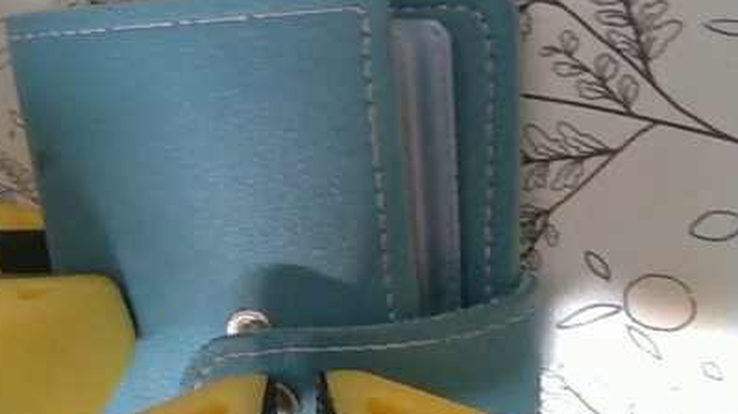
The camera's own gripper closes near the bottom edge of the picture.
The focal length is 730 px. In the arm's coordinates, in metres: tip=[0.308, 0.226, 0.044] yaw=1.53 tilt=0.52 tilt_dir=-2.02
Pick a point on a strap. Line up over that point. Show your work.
Strap: at (431, 335)
Going straight down, the gripper lands at: (317, 381)
Offset right in the picture ≈ 0.014 m
Offset up in the picture ≈ 0.007 m
Picture right, in the arm's axes = (cos(yaw), sin(yaw)) = (cos(1.53), sin(1.53)) = (0.041, 0.999)
Picture up, in the arm's axes = (-sin(yaw), cos(yaw)) = (-0.999, 0.041)
Move = offset right × picture right + offset up × picture up = 0.014 × (0.041, 0.999) + 0.007 × (-0.999, 0.041) = (-0.006, 0.014) m
New position = tip + move = (0.308, 0.226) + (-0.006, 0.014) = (0.302, 0.240) m
Length of the move = √((-0.006)² + 0.014²) = 0.015 m
Already lined up (within 0.02 m)? 0.015 < 0.02, so yes
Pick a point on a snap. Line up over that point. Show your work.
Snap: at (239, 324)
Going straight down, the gripper lands at: (317, 381)
Offset right in the picture ≈ -0.016 m
Offset up in the picture ≈ 0.001 m
Picture right, in the arm's axes = (cos(yaw), sin(yaw)) = (cos(1.53), sin(1.53)) = (0.041, 0.999)
Picture up, in the arm's axes = (-sin(yaw), cos(yaw)) = (-0.999, 0.041)
Move = offset right × picture right + offset up × picture up = -0.016 × (0.041, 0.999) + 0.001 × (-0.999, 0.041) = (-0.002, -0.016) m
New position = tip + move = (0.308, 0.226) + (-0.002, -0.016) = (0.306, 0.210) m
Length of the move = √((-0.002)² + (-0.016)²) = 0.016 m
Already lined up (within 0.02 m)? 0.016 < 0.02, so yes
